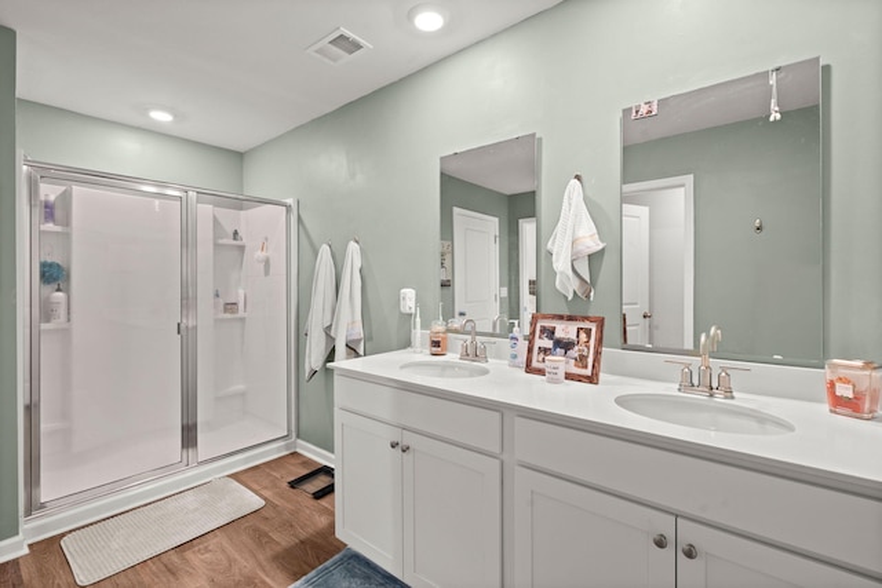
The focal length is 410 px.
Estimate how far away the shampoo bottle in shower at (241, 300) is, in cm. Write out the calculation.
Edge pixels: (241, 287), (240, 314)
Physical size ~ 18.8 cm
Size in pixels = sqrt((241 - 240)**2 + (314 - 287)**2) = 27 px
Distance from the camera = focal length * physical size / size in pixels = 410 * 18.8 / 27 = 285.5 cm
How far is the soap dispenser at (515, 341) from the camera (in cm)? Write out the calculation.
Edge pixels: (517, 321), (516, 367)
Physical size ~ 19.9 cm
Size in pixels = sqrt((517 - 516)**2 + (367 - 321)**2) = 46 px
Distance from the camera = focal length * physical size / size in pixels = 410 * 19.9 / 46 = 177.4 cm
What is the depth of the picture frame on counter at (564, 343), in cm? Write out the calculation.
Edge pixels: (526, 348), (602, 348)
Physical size ~ 29.4 cm
Size in pixels = 602 - 526 = 76 px
Distance from the camera = focal length * physical size / size in pixels = 410 * 29.4 / 76 = 158.6 cm
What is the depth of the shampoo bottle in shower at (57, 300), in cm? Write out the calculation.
Edge pixels: (58, 282), (58, 323)
Physical size ~ 21.7 cm
Size in pixels = 323 - 282 = 41 px
Distance from the camera = focal length * physical size / size in pixels = 410 * 21.7 / 41 = 217.0 cm
